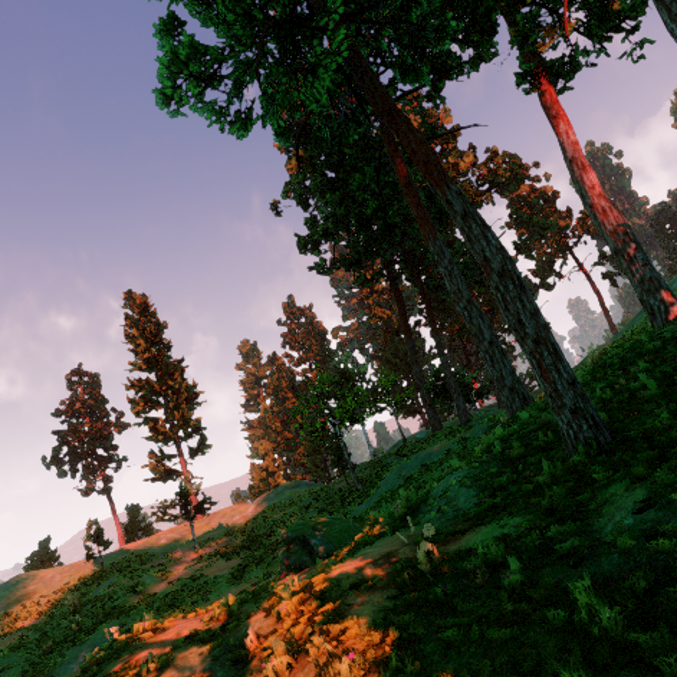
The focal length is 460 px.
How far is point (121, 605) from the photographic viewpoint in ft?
68.0

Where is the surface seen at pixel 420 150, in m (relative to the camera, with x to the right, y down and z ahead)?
(1.72, -3.86, 9.77)

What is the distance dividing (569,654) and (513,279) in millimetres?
6254

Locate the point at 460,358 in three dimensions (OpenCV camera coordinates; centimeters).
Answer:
(1896, 334, 7042)

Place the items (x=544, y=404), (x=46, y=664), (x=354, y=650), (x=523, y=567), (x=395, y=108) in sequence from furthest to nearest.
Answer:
(x=46, y=664), (x=544, y=404), (x=395, y=108), (x=523, y=567), (x=354, y=650)

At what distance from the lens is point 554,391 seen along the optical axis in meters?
8.20

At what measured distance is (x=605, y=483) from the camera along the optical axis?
20.6ft

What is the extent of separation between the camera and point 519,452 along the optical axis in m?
9.89

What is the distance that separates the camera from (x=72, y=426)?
51925mm

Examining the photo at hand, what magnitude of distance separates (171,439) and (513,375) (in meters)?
36.1

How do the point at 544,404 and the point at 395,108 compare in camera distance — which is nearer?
the point at 395,108

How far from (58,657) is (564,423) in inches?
831

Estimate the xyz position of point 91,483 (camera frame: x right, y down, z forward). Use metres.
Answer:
(-25.45, 15.16, 47.24)

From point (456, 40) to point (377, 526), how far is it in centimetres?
2381

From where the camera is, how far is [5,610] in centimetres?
2942

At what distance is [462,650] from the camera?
4871 mm

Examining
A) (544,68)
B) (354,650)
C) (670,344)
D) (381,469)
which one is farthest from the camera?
(381,469)

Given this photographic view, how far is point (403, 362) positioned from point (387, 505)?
45579 mm

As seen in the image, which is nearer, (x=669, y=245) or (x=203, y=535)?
(x=203, y=535)

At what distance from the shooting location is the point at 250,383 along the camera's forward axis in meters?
72.2

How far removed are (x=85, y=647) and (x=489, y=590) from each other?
19.4 m

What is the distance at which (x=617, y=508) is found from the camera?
5.52m

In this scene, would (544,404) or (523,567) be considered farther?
(544,404)
